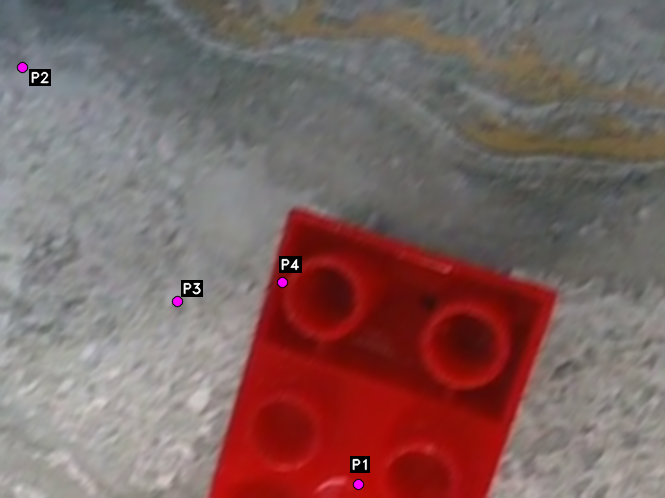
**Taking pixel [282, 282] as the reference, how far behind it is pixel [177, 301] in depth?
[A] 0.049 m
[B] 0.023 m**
[B] 0.023 m

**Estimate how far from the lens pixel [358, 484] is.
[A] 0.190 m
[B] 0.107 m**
[B] 0.107 m

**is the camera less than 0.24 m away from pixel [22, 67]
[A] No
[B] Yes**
[B] Yes

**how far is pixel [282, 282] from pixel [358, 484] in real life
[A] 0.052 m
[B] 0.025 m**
[B] 0.025 m

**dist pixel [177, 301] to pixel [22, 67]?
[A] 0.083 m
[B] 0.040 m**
[B] 0.040 m

